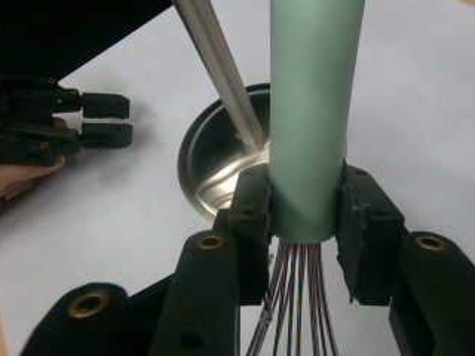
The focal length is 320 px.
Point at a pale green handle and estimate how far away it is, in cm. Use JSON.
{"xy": [315, 25], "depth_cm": 7.5}
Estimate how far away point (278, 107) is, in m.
0.088
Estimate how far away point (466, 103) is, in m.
0.261
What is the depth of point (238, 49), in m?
0.352
